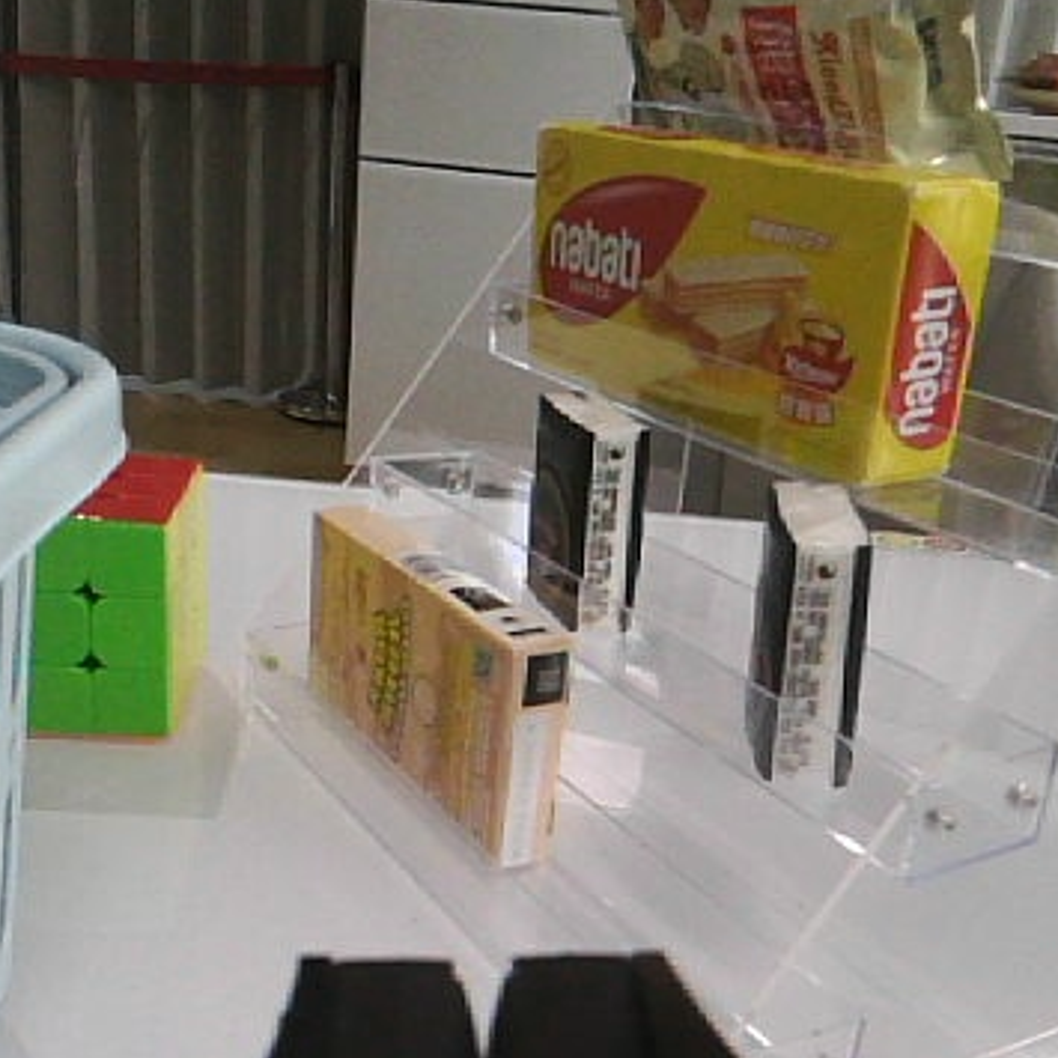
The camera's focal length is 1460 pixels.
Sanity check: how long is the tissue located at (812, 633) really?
approx. 8.1 cm
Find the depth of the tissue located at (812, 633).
approx. 39.9 cm
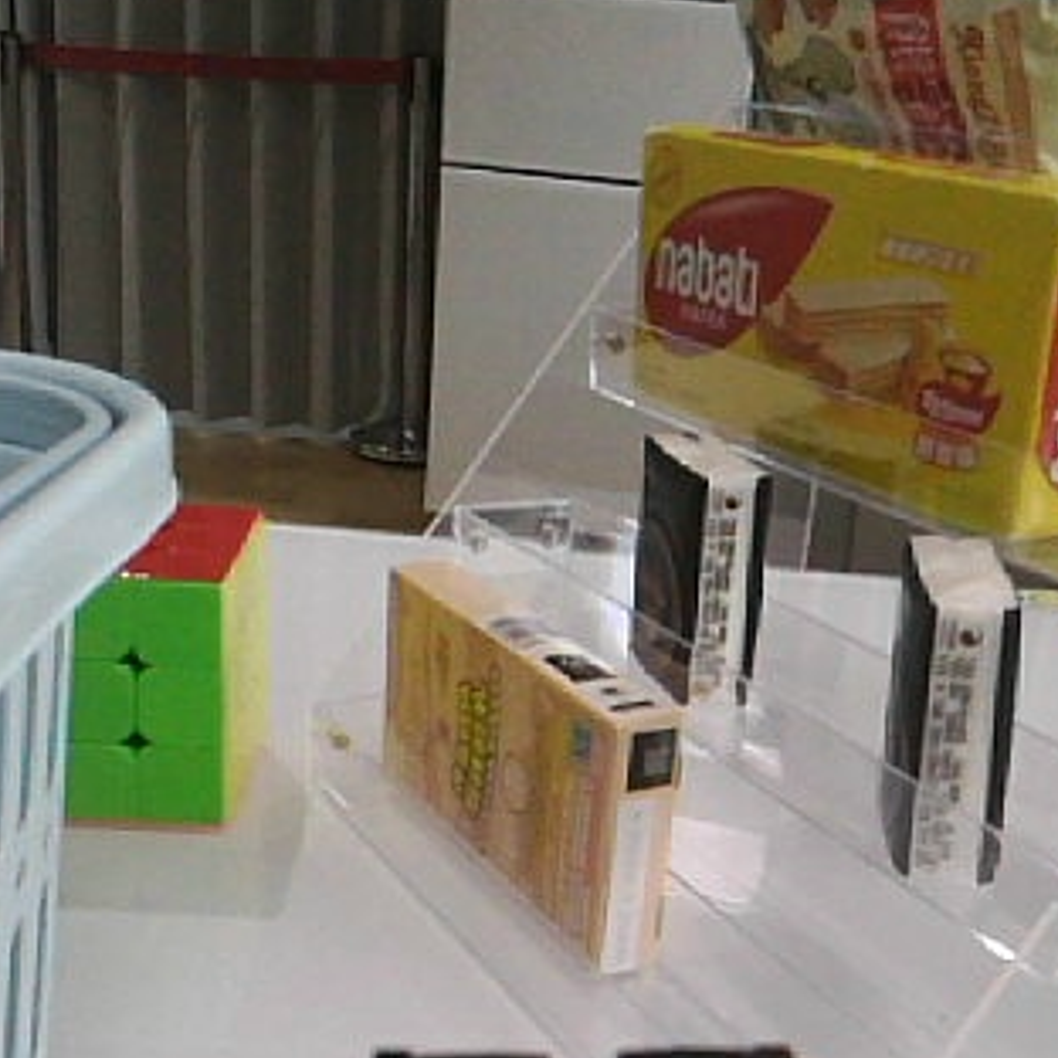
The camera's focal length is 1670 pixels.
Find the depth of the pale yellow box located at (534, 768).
approx. 51.3 cm
